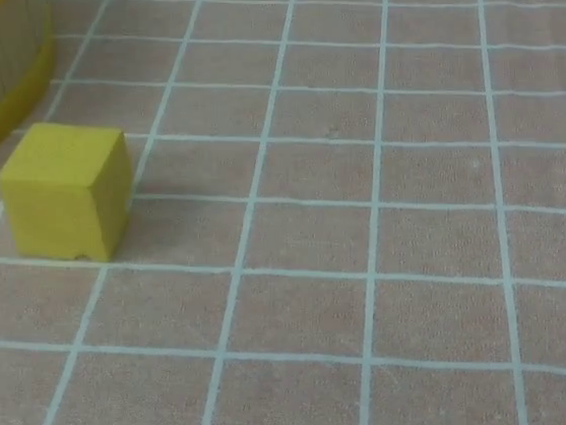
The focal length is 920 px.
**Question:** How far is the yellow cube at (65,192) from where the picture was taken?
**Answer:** approx. 320 millimeters

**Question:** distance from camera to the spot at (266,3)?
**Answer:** approx. 480 millimeters

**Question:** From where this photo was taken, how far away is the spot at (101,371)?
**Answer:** approx. 298 millimeters

